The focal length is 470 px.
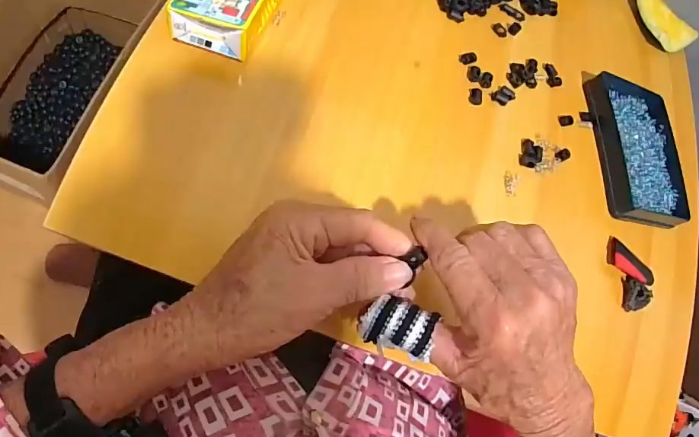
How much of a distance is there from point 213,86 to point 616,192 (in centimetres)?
36.2

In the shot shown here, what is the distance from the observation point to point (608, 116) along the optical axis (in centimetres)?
40.6

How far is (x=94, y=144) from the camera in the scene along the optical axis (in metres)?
0.29

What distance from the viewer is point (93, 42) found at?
2.569ft

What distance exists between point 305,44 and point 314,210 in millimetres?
183

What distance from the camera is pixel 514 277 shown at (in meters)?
0.23

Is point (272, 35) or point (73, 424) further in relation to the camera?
point (272, 35)

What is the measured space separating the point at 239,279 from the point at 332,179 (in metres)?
0.14

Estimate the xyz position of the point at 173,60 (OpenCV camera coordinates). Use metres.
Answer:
(-0.128, -0.125, 0.326)

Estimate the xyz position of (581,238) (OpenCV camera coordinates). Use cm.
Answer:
(21.0, 1.0, 38.8)

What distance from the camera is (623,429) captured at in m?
0.35

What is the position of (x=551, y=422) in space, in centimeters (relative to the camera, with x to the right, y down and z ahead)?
(12.2, 11.2, 23.7)

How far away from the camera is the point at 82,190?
0.28 meters

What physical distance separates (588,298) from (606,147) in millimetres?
148

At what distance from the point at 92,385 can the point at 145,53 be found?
247mm

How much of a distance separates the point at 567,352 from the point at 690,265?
32.6 centimetres

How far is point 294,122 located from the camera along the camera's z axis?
1.110ft

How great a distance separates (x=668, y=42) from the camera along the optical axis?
1.616ft

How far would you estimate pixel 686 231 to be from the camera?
1.447 ft
